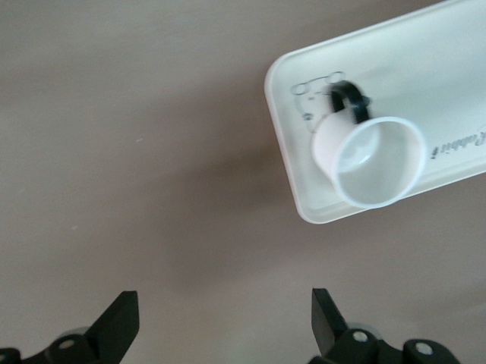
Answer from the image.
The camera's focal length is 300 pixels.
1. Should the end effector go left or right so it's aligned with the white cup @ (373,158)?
right
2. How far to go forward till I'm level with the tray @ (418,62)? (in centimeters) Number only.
18.6
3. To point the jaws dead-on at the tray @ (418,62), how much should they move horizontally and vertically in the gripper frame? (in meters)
0.207 to the right and 0.187 up
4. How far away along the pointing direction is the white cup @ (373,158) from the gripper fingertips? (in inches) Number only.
8.4
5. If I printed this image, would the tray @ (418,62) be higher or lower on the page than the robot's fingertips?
higher
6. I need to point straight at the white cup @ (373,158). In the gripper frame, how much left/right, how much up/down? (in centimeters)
17.2 to the right and 7.7 up
